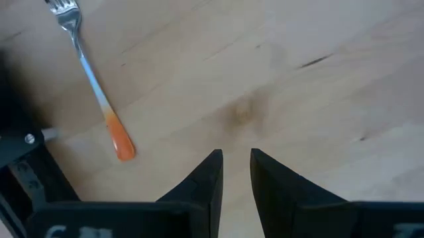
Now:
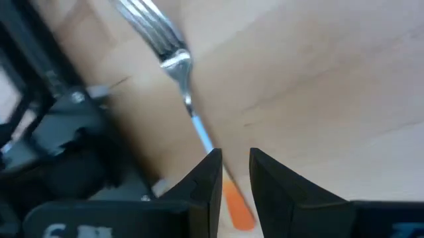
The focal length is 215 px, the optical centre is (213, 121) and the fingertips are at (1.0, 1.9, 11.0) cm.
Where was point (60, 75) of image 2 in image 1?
out of view
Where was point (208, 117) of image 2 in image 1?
[95, 60]
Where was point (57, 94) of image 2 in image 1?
out of view
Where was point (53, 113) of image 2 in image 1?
out of view
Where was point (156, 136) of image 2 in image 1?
[47, 84]
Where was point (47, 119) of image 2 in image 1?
out of view
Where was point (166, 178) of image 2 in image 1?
[58, 126]
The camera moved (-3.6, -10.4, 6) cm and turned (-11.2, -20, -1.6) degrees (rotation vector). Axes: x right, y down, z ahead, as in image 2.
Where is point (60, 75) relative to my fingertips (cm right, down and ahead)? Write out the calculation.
Same point in image 1: out of view, so can't triangulate
Depth ≈ 18.3 cm
Right of the camera ≈ -13.2 cm
Down from the camera ≈ -3.9 cm
Offset = (right, down, depth) - fingertips = (-13.2, -3.9, 18.3) - (1.0, 1.9, 11.0) = (-14.2, -5.8, 7.3) cm
Would the fingertips close on that exact spot? no
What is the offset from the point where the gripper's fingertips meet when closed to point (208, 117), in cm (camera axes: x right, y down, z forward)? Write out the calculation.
Same point in image 1: (95, 60)
Lens distortion: small
With the camera's turn undone = (95, 60) rotated by (11.2, 20, 1.6) degrees = (177, 19)
Parallax in y = 19 - 117 = -98 px
Pixels from centre = 19 - 121 = -102 px
Depth = (focal length × move down - pixels from centre × move ahead) / parallax = (215 × (-10.4) - (-102) × 6) / (-98) = (-2236 - (-612)) / (-98) = -1624 / (-98) = 16.6 cm
Right of the camera = (x - centre x) × depth / focal length = (208 - 213) × 16.6 / 215 = -0.4 cm
Down from the camera = (y - centre y) × depth / focal length = (117 - 121) × 16.6 / 215 = -0.3 cm
Offset = (right, down, depth) - fingertips = (-0.4, -0.3, 16.6) - (1.0, 1.9, 11.0) = (-1.4, -2.2, 5.6) cm
Would the fingertips close on that exact spot? no
